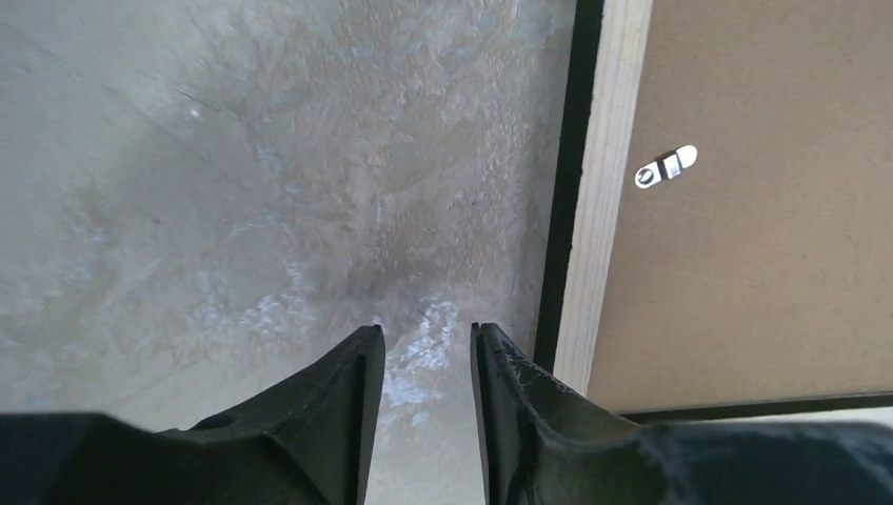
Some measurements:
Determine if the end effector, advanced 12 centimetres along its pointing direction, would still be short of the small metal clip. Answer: No.
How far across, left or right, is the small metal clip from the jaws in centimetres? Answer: 9 centimetres right.
